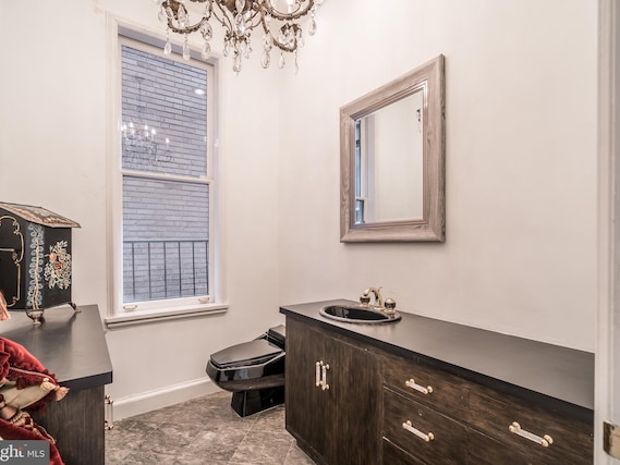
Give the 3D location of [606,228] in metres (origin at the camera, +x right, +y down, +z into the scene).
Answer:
(0.46, -0.01, 0.52)

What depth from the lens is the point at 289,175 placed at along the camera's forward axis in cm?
305

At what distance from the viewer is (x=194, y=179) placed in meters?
2.91

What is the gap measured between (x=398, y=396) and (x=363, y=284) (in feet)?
3.17

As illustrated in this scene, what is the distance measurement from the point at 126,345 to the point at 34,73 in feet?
6.16

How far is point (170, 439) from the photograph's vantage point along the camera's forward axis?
7.27 feet

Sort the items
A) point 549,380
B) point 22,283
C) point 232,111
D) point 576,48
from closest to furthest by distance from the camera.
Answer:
1. point 549,380
2. point 576,48
3. point 22,283
4. point 232,111

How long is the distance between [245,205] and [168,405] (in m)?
1.67

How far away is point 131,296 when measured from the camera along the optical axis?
2690mm

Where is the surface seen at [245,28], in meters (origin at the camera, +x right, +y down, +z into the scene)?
(-0.32, -1.03, 1.76)

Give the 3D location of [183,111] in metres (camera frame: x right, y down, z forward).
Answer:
(-1.05, -1.01, 2.90)

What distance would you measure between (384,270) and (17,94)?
2.46 meters

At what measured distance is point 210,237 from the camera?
298cm

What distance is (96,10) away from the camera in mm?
2395

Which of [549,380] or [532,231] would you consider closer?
[549,380]

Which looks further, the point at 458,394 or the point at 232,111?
the point at 232,111

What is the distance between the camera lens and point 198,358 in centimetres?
282

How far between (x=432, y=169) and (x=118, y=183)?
2175 millimetres

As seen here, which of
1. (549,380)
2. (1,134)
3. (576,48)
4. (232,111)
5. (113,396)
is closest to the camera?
(549,380)

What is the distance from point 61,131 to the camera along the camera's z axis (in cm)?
230

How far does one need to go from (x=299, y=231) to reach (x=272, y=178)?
0.61 metres

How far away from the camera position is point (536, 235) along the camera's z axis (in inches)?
53.1

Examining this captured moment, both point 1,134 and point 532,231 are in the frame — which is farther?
point 1,134
